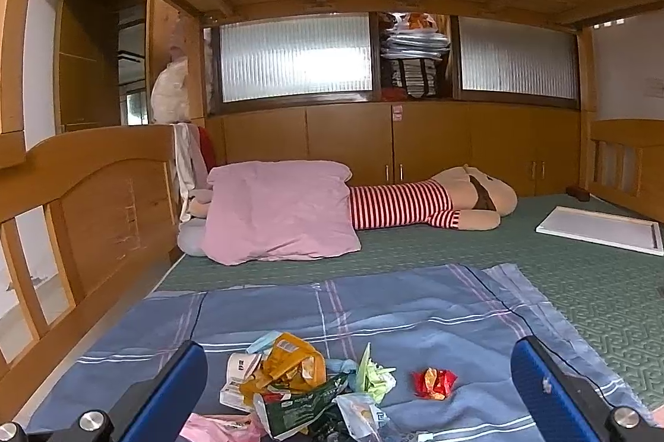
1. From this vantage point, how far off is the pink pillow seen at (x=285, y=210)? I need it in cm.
About 116.1 cm.
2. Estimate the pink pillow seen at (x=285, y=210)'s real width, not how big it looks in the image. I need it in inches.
I'd estimate 18.8 in.
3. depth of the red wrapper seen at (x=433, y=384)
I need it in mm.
Somewhere near 520 mm.
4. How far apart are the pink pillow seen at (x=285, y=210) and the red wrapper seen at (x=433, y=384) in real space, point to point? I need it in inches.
Close to 31.4 in.
